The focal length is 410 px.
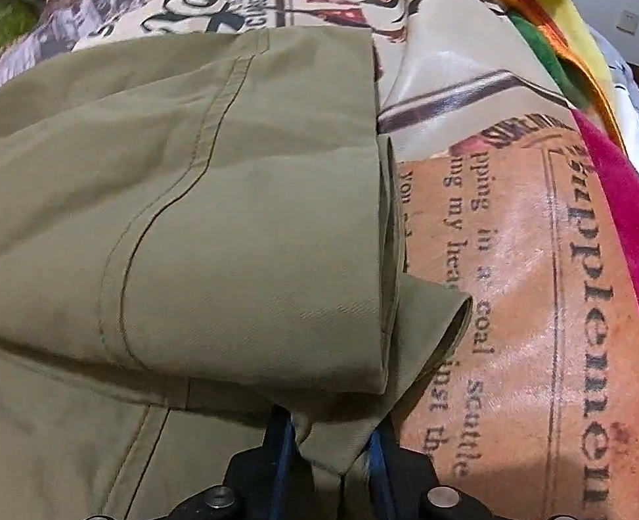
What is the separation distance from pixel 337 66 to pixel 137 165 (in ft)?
0.361

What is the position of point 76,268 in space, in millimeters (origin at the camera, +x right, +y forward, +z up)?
(-66, 97, 0)

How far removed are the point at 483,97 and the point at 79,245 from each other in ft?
0.553

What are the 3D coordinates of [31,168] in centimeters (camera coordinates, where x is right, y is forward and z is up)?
(-10.0, 11.4, 3.6)

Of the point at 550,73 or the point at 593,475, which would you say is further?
the point at 550,73

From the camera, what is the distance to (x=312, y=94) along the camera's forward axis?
0.549 feet

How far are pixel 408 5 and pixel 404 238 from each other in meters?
0.151

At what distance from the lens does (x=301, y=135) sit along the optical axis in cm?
14.8

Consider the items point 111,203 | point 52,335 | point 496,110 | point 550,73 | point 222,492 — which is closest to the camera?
point 222,492

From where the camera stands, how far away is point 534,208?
13.8 cm

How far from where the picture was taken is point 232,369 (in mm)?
91

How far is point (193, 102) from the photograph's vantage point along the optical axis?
157 mm

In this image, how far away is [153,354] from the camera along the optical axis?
91 millimetres

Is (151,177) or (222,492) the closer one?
(222,492)

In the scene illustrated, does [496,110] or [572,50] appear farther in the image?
[572,50]

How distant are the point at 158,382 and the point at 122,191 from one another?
62 millimetres

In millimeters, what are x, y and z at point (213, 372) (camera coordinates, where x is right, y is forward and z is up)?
(-26, 92, -26)

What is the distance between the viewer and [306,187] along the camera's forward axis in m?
0.116

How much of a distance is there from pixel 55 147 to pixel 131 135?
0.029 metres

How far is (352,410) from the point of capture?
9.8cm

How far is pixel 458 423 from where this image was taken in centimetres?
10.7

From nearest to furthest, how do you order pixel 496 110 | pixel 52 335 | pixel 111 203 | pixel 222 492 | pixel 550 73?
pixel 222 492
pixel 52 335
pixel 111 203
pixel 496 110
pixel 550 73

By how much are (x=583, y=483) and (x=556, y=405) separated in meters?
0.025
